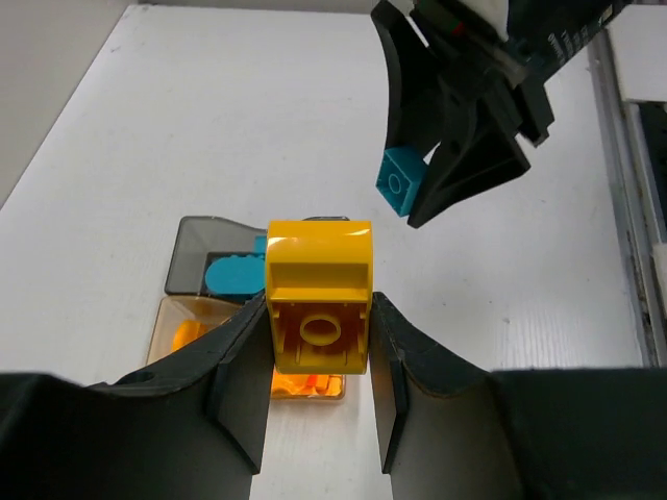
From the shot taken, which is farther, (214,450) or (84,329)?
(84,329)

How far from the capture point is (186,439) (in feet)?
0.203

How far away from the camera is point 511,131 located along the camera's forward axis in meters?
0.209

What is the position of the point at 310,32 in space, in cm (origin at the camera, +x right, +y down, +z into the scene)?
(-3.9, -32.8, 59.5)

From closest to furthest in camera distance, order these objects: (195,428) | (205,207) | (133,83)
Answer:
(195,428) → (205,207) → (133,83)

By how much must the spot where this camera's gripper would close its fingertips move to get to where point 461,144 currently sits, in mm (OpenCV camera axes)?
(69, -73, 56)

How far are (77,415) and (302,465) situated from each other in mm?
340

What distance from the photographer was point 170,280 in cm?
35.5

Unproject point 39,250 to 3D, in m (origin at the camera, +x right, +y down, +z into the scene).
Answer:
(-0.331, -0.006, 0.448)

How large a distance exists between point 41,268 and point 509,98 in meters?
0.480

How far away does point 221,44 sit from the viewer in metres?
0.592

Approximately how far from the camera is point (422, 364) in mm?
81

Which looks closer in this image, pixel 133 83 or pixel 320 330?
pixel 320 330

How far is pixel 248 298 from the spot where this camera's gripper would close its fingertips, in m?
0.250

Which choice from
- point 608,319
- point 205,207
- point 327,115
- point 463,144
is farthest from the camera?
point 327,115

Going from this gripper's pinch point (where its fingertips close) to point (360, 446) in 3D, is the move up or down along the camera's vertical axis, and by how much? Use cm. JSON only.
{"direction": "down", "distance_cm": 14.6}

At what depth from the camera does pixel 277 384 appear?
1.131 ft

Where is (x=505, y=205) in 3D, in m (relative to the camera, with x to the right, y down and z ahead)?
(0.186, -0.055, 0.446)

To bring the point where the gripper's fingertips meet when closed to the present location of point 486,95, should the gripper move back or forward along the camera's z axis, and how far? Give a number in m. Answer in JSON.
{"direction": "forward", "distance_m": 0.029}

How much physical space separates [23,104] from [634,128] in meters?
0.728

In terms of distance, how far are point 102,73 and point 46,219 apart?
0.800 ft

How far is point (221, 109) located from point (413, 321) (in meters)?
0.367

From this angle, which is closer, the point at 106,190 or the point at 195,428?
the point at 195,428

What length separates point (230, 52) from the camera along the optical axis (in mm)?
583

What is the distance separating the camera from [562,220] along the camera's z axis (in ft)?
1.427

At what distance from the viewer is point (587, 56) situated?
54.5 cm

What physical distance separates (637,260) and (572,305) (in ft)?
0.292
